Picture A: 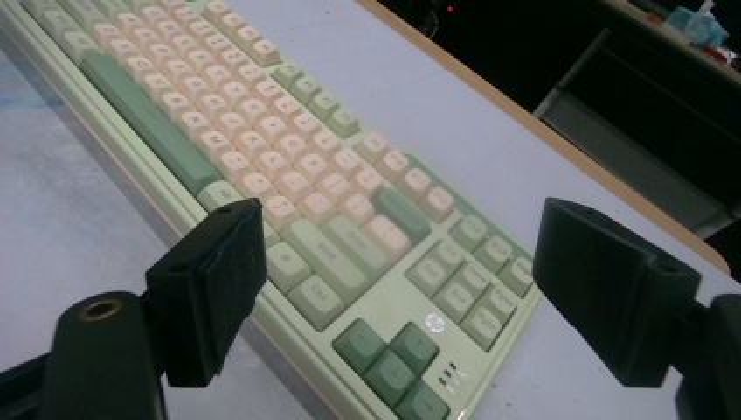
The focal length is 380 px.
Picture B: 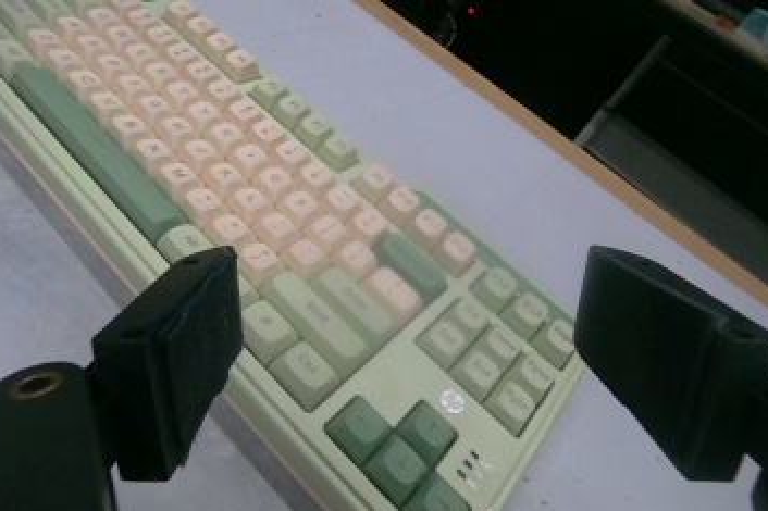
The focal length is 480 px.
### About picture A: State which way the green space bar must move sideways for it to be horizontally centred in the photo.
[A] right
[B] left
[A]

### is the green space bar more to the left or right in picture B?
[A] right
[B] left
[B]

